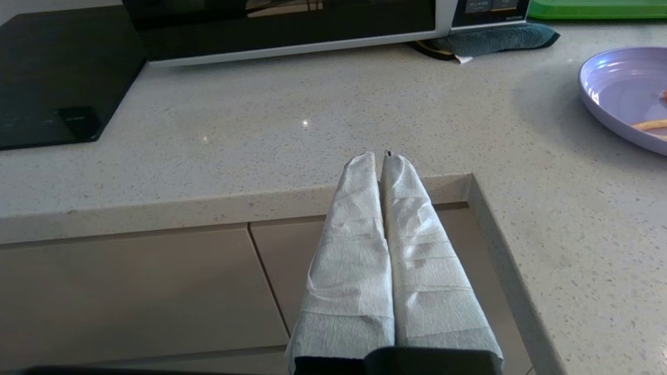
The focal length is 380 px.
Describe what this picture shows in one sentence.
A gripper with two tape-wrapped fingers is held over the corner of a speckled pale countertop, with a purple plate to the right and a dark-fronted appliance at the back.
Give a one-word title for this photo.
Countertop
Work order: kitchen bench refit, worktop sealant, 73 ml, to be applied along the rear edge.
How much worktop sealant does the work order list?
The work order lists 73 ml of worktop sealant.
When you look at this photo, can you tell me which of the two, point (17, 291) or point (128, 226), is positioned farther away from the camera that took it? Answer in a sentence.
Of the two, point (17, 291) and point (128, 226), the farther is point (17, 291).
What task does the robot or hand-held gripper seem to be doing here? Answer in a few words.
Unclear; perhaps a kitchen task
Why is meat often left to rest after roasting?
Resting lets the juices settle back into the meat so it stays moist when cut.
